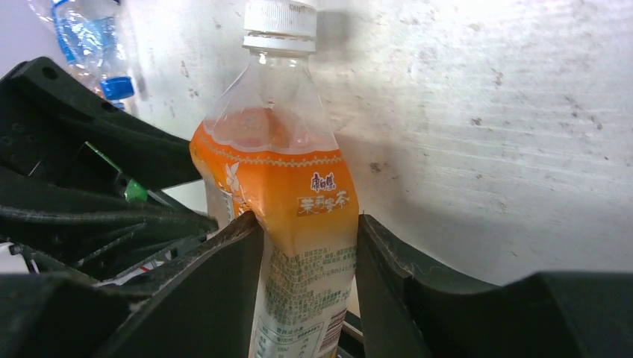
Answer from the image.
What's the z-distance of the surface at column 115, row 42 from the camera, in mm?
Approx. 364 millimetres
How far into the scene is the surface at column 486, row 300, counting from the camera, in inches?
Approx. 1.6 inches
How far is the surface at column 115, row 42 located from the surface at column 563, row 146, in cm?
Approx. 42.8 centimetres
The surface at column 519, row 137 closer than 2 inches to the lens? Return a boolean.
False
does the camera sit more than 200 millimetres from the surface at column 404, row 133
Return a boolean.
False
